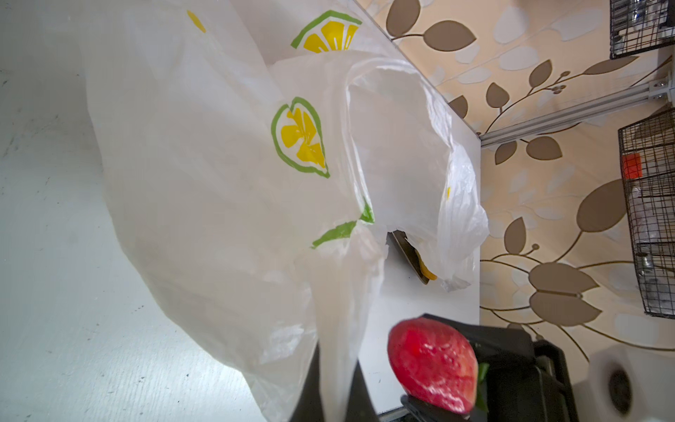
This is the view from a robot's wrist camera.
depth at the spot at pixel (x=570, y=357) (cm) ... 58
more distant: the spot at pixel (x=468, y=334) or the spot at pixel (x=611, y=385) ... spot at pixel (x=468, y=334)
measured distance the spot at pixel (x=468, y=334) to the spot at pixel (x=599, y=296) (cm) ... 67
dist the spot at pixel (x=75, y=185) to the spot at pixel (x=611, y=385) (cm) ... 41
